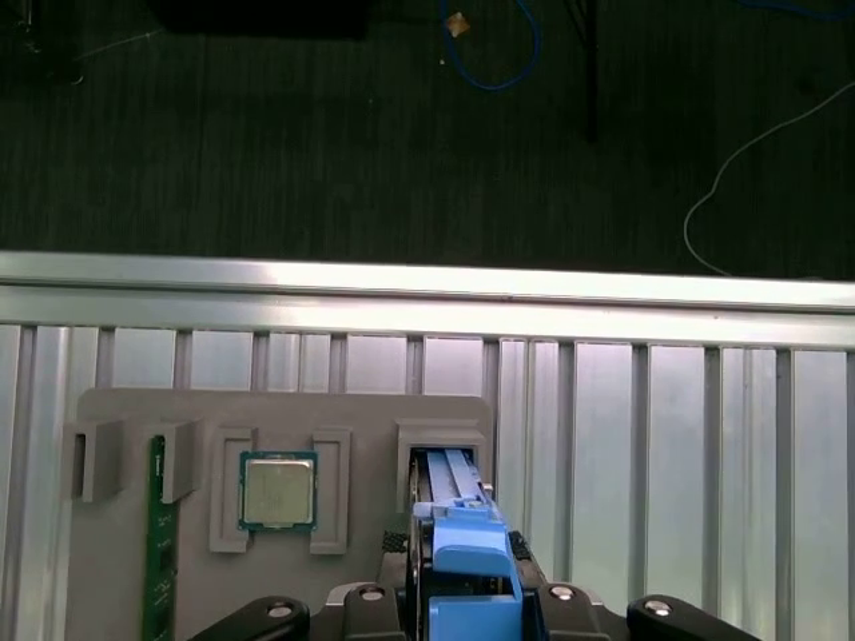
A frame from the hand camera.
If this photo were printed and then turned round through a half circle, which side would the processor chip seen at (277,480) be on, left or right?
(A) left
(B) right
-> (B)
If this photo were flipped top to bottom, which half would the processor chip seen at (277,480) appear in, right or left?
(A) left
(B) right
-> (A)
